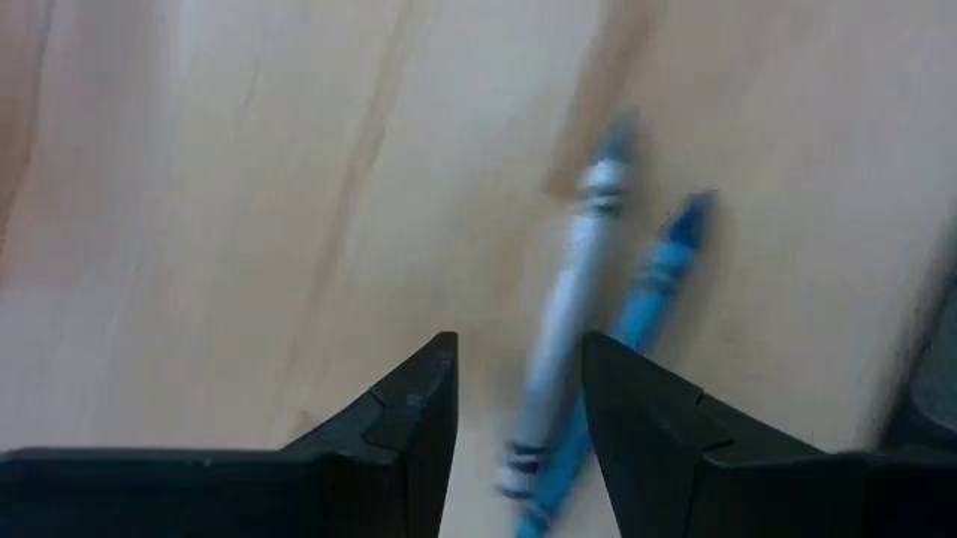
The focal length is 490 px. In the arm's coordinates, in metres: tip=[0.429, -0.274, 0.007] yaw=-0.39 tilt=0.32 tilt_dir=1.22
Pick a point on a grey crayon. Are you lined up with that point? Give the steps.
Grey crayon: pixel (565, 322)
Going straight down, the gripper lands at: (523, 349)
Error right in the image ~ 0.009 m
Error up in the image ~ 0.007 m
Image right, in the arm's axes = (cos(yaw), sin(yaw)) = (cos(-0.39), sin(-0.39)) = (0.925, -0.380)
Image up, in the arm's axes = (-sin(yaw), cos(yaw)) = (0.380, 0.925)
Move = error right * image right + error up * image up = 0.009 * (0.925, -0.380) + 0.007 * (0.380, 0.925) = (0.011, 0.003) m
Goal = tip + move = (0.429, -0.274) + (0.011, 0.003) = (0.440, -0.271) m
Distance to move = sqrt(0.011**2 + 0.003**2) = 0.011 m
Lined up (within 0.02 m)? 0.011 < 0.02, so yes
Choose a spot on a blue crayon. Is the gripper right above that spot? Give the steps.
Blue crayon: pixel (646, 307)
Going straight down, the gripper lands at: (523, 349)
Error right in the image ~ 0.028 m
Error up in the image ~ 0.010 m
Image right, in the arm's axes = (cos(yaw), sin(yaw)) = (cos(-0.39), sin(-0.39)) = (0.925, -0.380)
Image up, in the arm's axes = (-sin(yaw), cos(yaw)) = (0.380, 0.925)
Move = error right * image right + error up * image up = 0.028 * (0.925, -0.380) + 0.010 * (0.380, 0.925) = (0.030, -0.001) m
Goal = tip + move = (0.429, -0.274) + (0.030, -0.001) = (0.459, -0.275) m
Distance to move = sqrt(0.030**2 + (-0.001)**2) = 0.030 m
Lined up (within 0.02 m)? 0.030 >= 0.02, so no
